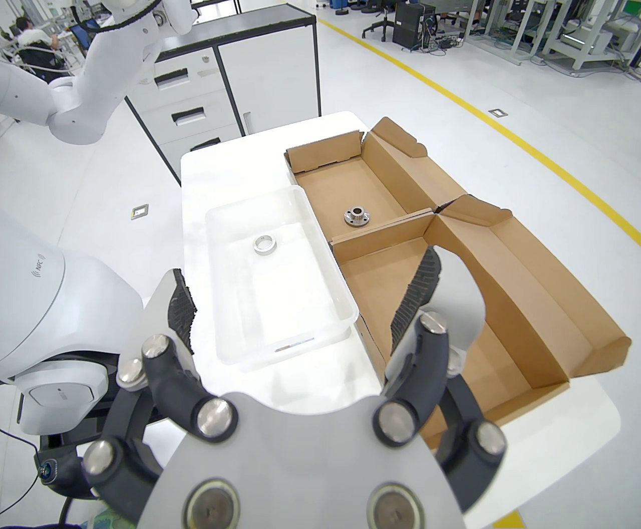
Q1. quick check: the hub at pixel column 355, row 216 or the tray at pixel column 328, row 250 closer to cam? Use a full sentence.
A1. Of the hub at pixel column 355, row 216 and the tray at pixel column 328, row 250, the one in front from the camera's view is the tray.

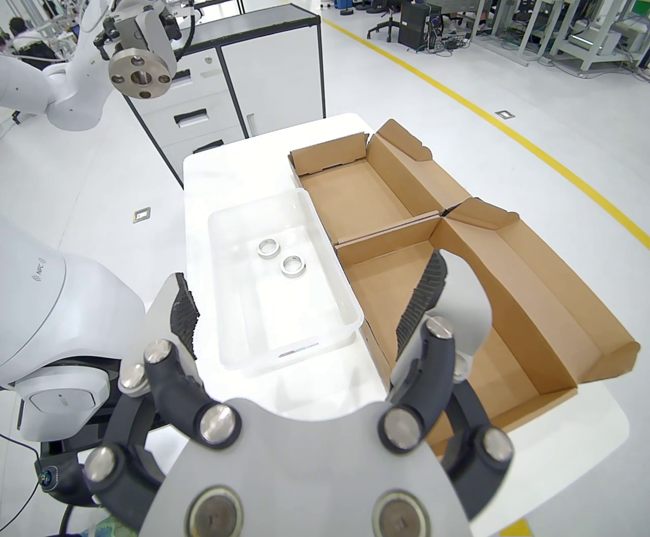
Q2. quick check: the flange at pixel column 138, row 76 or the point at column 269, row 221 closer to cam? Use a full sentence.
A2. Of the flange at pixel column 138, row 76 and the point at column 269, row 221, the one in front from the camera's view is the flange at pixel column 138, row 76.

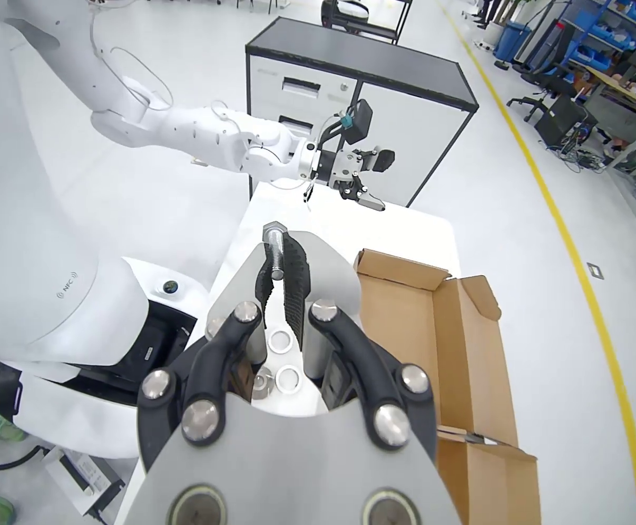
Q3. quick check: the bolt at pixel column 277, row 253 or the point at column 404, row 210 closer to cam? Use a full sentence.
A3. Of the bolt at pixel column 277, row 253 and the point at column 404, row 210, the one in front from the camera's view is the bolt at pixel column 277, row 253.

